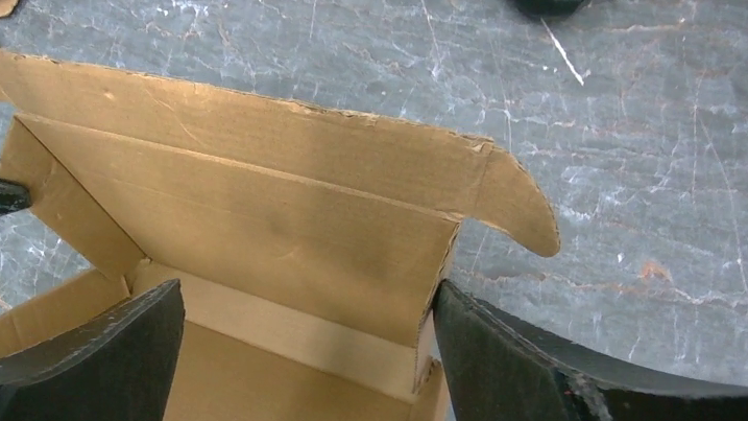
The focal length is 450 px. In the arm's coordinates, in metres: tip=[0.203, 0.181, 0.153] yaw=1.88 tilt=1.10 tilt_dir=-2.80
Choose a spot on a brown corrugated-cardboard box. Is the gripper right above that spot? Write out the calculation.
Brown corrugated-cardboard box: at (290, 204)
Going straight down, the gripper lands at: (320, 306)
Gap right in the image ≈ -0.007 m
Gap up in the image ≈ 0.033 m
Image right, in the arm's axes = (cos(yaw), sin(yaw)) = (cos(1.88), sin(1.88)) = (-0.304, 0.953)
Image up, in the arm's axes = (-sin(yaw), cos(yaw)) = (-0.953, -0.304)
Move = gap right × image right + gap up × image up = -0.007 × (-0.304, 0.953) + 0.033 × (-0.953, -0.304) = (-0.029, -0.017) m
New position = tip + move = (0.203, 0.181) + (-0.029, -0.017) = (0.174, 0.164) m
Distance to move = √((-0.029)² + (-0.017)²) = 0.034 m
Lined up (within 0.02 m)? 0.034 ≥ 0.02, so no
